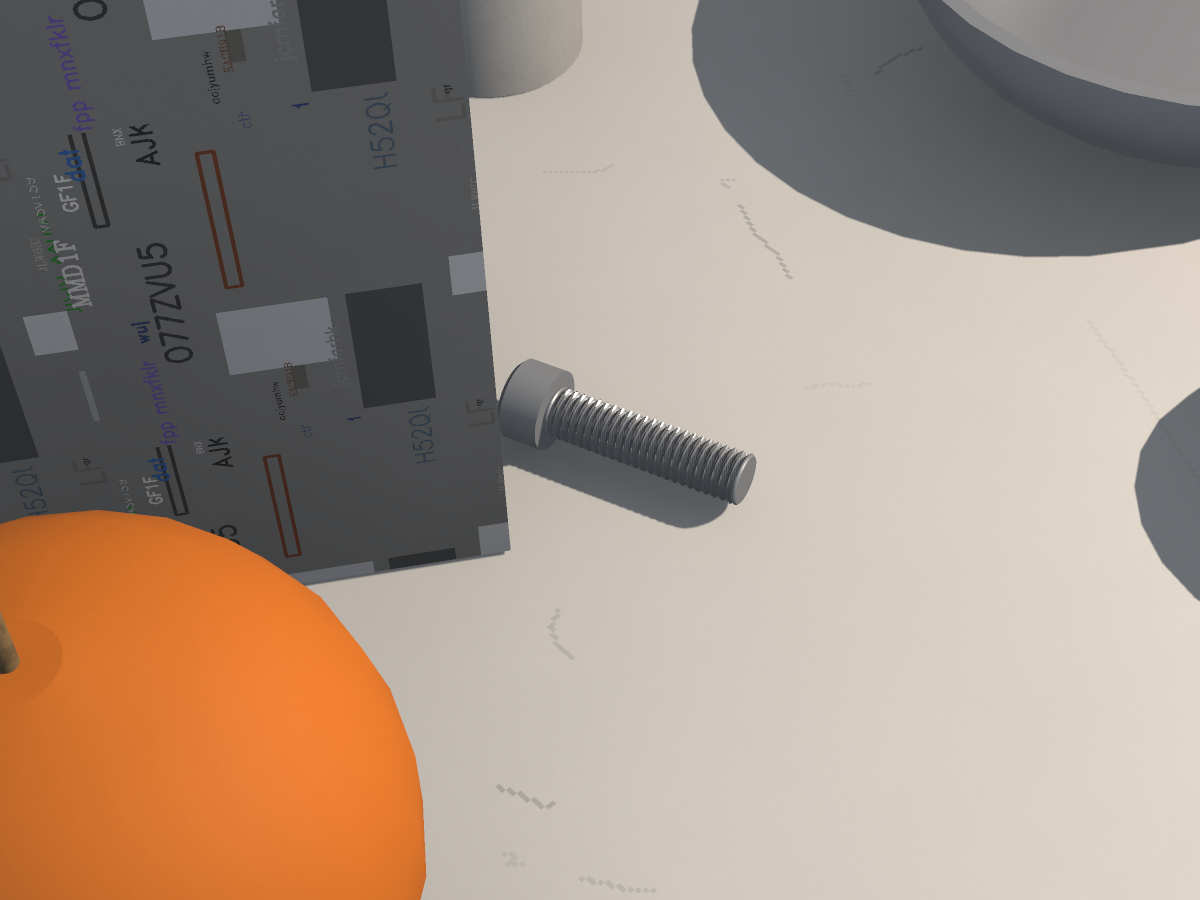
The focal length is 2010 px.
i need the depth for the bolt @ (x=616, y=433)
Measure in cm. No need to be exact.
29
i need the depth for the spot at (x=993, y=454)
Measure in cm. No need to be exact.
30
i need the depth for the spot at (x=773, y=384)
Measure in cm. No need to be exact.
31
i need the depth for the spot at (x=654, y=725)
Measure in cm. No need to be exact.
27
i need the depth for the spot at (x=307, y=711)
Measure in cm. No need to be exact.
20
i need the depth for the spot at (x=271, y=567)
Measure in cm. No need to be exact.
22
